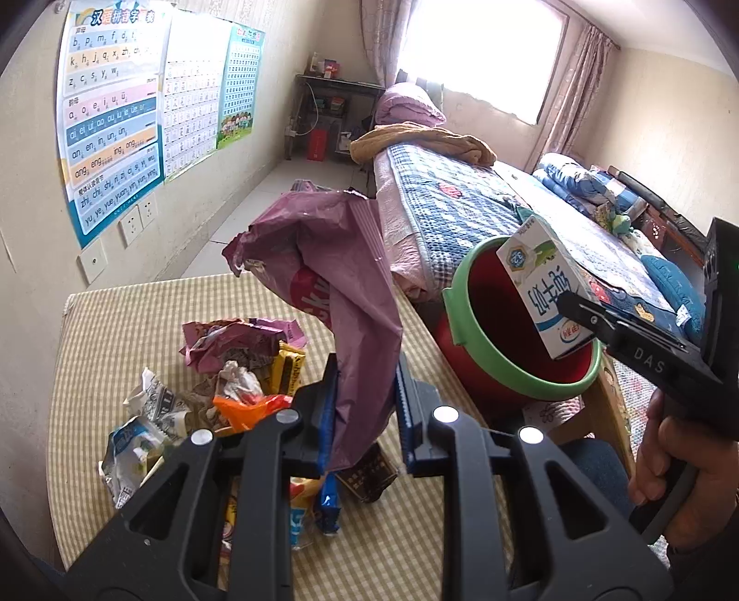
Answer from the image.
How far is it from the surface at (400, 113) over to the surface at (228, 424) (cm)? Answer: ~208.0 centimeters
The surface at (512, 267) is how far from the surface at (560, 108) (cm)? Answer: ~305.9 centimeters
in the picture how much farther away the surface at (259, 187) is than the surface at (341, 389)
Give it in cm. Answer: ~152.6 centimeters
